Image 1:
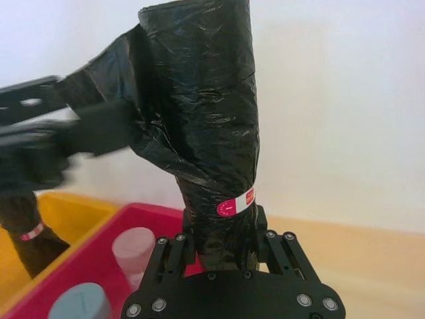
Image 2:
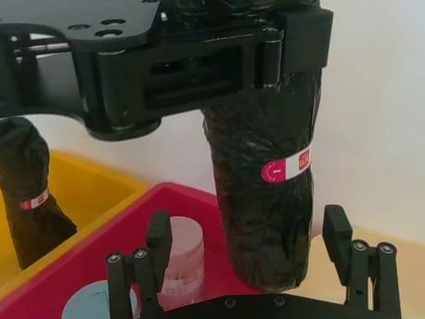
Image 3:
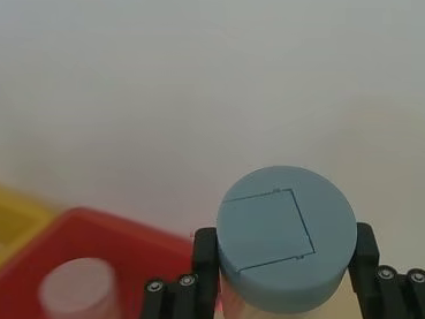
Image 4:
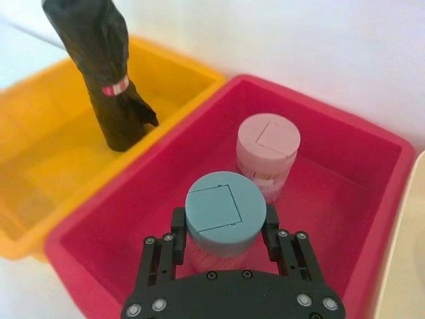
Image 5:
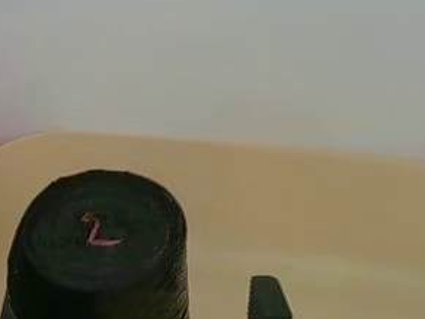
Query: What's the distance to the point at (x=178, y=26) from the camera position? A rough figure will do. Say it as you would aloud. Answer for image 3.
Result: Three hundred two millimetres
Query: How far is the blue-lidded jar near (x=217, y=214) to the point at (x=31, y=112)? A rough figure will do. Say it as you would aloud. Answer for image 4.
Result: Two hundred sixty-two millimetres
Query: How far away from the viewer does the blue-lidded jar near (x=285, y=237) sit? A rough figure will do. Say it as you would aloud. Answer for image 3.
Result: One hundred fifty-six millimetres
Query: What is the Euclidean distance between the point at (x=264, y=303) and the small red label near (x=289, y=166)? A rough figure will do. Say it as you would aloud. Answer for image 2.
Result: Forty-eight millimetres
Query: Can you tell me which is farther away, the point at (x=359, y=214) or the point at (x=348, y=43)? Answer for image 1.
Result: The point at (x=359, y=214)
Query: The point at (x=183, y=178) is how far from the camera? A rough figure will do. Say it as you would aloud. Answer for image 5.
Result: Three hundred thirty-nine millimetres
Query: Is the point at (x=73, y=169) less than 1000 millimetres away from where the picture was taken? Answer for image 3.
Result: Yes
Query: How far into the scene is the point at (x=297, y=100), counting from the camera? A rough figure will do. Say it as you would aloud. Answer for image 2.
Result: One hundred nineteen millimetres
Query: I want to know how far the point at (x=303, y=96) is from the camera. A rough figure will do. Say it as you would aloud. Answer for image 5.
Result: Three hundred fourteen millimetres
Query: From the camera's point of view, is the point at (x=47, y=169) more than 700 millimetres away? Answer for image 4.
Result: No
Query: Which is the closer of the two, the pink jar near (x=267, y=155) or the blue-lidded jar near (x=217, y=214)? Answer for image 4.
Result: The blue-lidded jar
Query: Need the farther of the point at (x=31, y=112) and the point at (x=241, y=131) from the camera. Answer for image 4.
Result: The point at (x=31, y=112)
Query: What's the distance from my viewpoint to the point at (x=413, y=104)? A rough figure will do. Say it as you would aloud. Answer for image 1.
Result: Two hundred thirty millimetres
